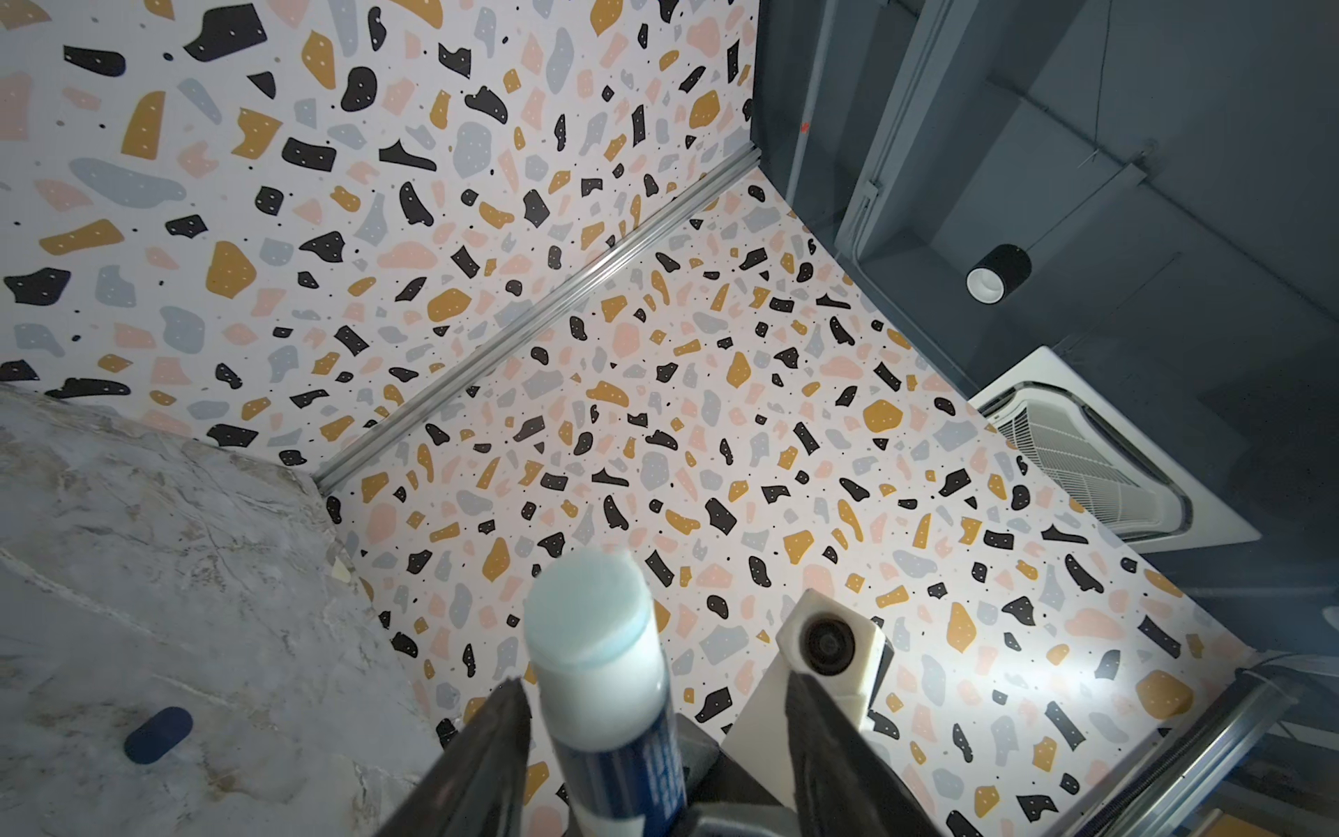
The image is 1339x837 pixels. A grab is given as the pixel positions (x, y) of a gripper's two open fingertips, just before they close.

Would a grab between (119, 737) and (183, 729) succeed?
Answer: Yes

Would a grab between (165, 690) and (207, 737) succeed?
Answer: No

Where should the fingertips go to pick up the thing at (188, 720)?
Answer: [[128, 716], [178, 764]]

